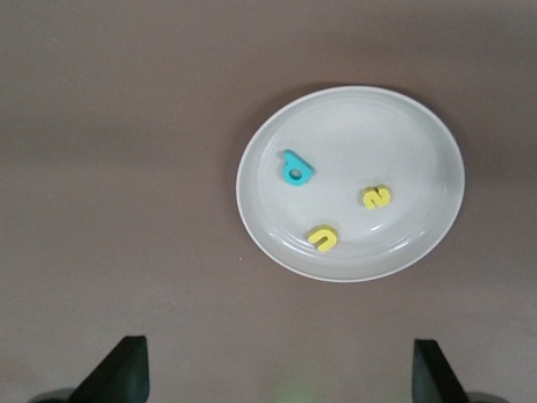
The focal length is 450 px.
Input: How far is it from the fingertips to the beige plate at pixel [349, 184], in m? Leave out the unit.
Output: 0.258
